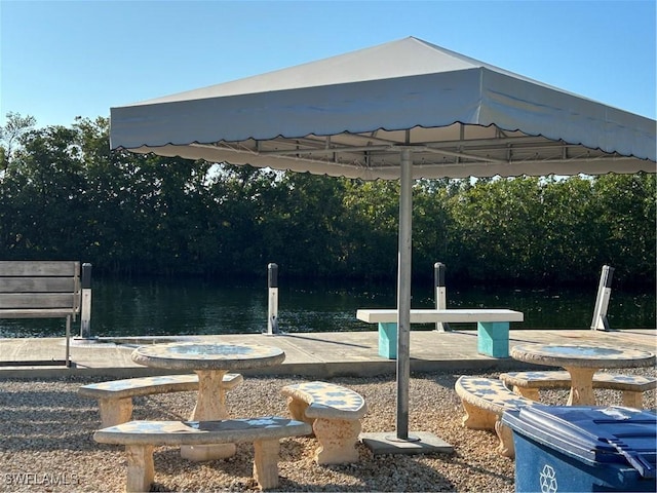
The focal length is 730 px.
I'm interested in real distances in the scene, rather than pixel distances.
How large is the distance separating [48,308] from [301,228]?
1225 inches

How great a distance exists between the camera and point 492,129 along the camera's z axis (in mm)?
5133

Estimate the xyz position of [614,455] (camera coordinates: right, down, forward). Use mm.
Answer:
(981, 717, 2504)

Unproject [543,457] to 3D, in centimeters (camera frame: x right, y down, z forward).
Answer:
(85, 84, 289)

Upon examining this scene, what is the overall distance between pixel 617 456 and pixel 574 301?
26389mm

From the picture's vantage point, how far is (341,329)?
16.7 metres

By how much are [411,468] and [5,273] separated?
4224mm

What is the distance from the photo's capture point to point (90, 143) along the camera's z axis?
118 feet

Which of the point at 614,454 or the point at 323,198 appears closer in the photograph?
the point at 614,454

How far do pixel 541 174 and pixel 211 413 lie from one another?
3472 millimetres

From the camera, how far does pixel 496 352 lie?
773cm

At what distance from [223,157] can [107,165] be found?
1313 inches

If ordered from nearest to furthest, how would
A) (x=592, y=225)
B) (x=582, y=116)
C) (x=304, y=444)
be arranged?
(x=582, y=116) < (x=304, y=444) < (x=592, y=225)

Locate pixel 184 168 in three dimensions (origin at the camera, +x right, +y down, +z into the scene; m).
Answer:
(-7.43, -3.99, 37.59)

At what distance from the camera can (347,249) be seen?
37531mm

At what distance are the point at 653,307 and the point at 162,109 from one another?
81.0 ft

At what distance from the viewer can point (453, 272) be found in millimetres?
36969

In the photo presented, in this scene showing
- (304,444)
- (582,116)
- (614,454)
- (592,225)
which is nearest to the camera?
(614,454)

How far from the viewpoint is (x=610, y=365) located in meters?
4.44

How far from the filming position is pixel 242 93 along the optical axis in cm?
368

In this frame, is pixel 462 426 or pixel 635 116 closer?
pixel 635 116

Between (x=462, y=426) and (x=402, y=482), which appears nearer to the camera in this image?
(x=402, y=482)

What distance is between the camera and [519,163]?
5.97 meters
